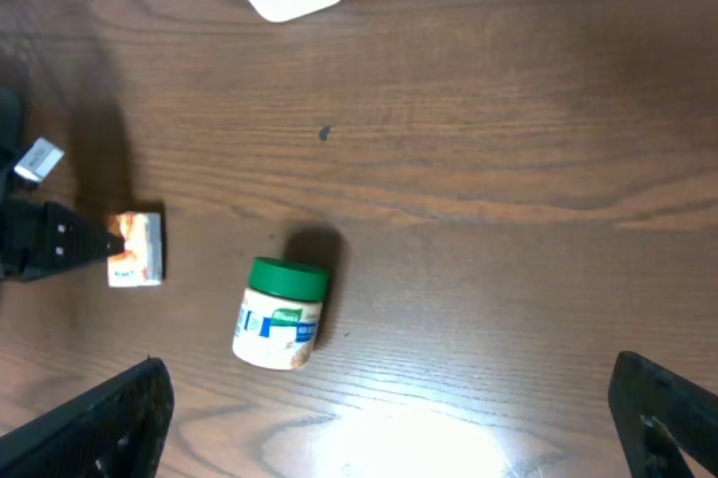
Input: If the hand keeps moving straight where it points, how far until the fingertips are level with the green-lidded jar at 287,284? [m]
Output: About 0.230 m.
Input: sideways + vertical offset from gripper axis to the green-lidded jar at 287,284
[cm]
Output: 7.8 cm left / 11.0 cm down.
